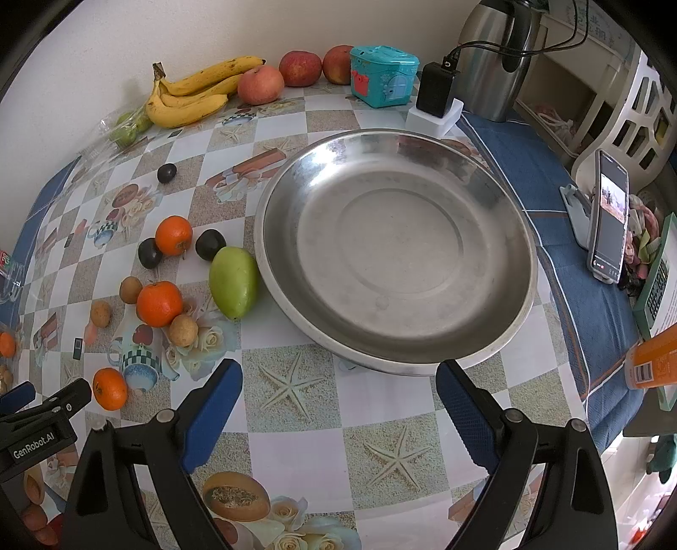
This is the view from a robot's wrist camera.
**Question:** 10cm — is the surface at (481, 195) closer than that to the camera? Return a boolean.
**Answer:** false

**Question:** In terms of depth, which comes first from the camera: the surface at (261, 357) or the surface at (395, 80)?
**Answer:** surface at (261, 357)

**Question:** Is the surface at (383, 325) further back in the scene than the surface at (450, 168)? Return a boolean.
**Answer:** false

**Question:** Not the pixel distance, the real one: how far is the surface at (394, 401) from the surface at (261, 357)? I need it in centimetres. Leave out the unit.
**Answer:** 9.8

